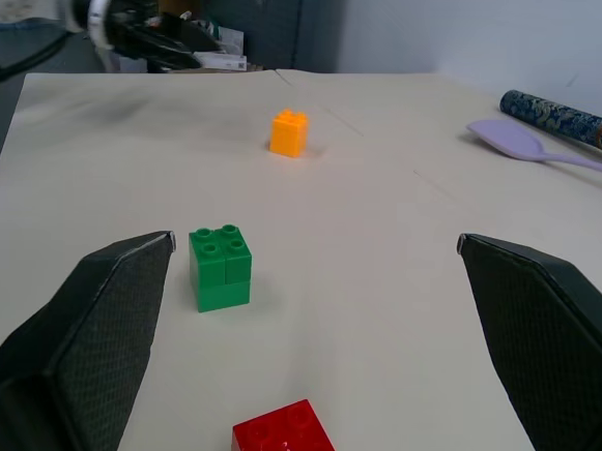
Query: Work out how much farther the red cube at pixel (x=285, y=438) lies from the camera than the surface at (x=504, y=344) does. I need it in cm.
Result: 6.1 cm
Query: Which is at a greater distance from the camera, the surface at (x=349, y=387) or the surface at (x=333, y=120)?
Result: The surface at (x=333, y=120)
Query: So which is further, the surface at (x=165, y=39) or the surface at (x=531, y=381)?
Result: The surface at (x=165, y=39)
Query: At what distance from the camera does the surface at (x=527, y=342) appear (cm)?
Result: 7.4 cm
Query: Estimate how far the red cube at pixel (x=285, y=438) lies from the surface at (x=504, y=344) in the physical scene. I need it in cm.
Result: 9.1 cm
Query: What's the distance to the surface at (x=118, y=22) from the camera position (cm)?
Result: 35.4 cm
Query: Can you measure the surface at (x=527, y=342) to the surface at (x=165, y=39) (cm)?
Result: 38.0 cm
